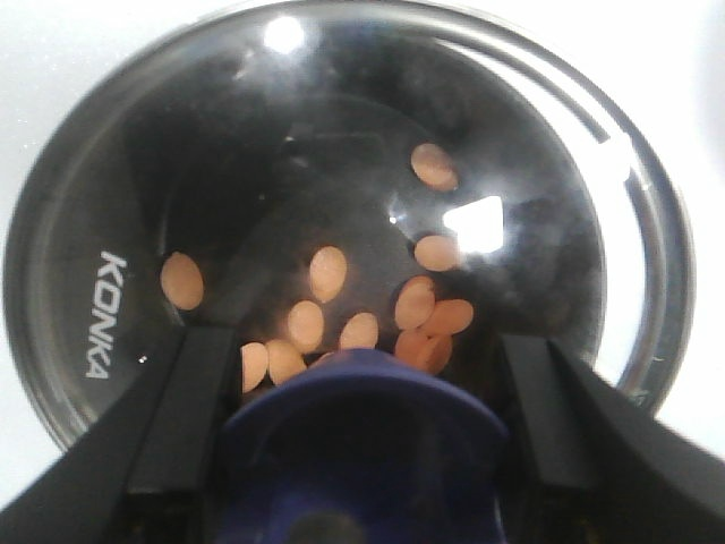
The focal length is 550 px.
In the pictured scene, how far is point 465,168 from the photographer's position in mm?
236

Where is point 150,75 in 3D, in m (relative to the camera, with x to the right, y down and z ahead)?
(-0.080, -0.064, 0.210)

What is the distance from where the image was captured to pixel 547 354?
0.105 m

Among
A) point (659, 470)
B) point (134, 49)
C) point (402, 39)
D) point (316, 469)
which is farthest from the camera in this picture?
point (134, 49)

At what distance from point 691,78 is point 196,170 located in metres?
0.233

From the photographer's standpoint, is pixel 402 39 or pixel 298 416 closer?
pixel 298 416

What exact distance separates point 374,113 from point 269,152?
4.7 cm

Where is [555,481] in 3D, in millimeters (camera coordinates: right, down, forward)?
(27, 33, 79)

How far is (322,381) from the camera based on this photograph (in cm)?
8.8

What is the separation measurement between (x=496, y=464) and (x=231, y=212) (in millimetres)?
171

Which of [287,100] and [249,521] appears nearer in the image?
[249,521]

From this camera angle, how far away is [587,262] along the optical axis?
235 millimetres

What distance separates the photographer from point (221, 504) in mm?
89

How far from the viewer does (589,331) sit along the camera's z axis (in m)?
0.239

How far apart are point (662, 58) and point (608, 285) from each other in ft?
0.372

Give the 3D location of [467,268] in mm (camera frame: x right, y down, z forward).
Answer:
(45, 9, 243)

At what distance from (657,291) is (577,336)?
0.126ft

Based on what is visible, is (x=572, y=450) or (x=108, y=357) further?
(x=108, y=357)

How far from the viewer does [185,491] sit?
0.073m

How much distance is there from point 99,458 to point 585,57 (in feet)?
0.844

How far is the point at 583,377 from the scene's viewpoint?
0.303 ft

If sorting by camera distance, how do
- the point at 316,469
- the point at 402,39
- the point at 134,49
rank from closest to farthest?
the point at 316,469 → the point at 402,39 → the point at 134,49

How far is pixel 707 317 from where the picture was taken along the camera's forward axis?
0.290 meters
